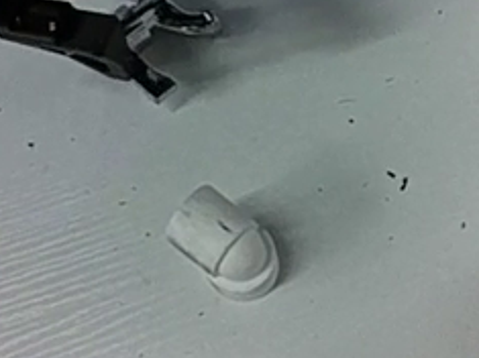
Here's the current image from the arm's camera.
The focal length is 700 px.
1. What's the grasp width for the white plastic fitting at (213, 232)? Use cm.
About 3.2cm across.
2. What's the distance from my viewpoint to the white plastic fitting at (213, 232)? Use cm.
About 31.1cm from the camera.
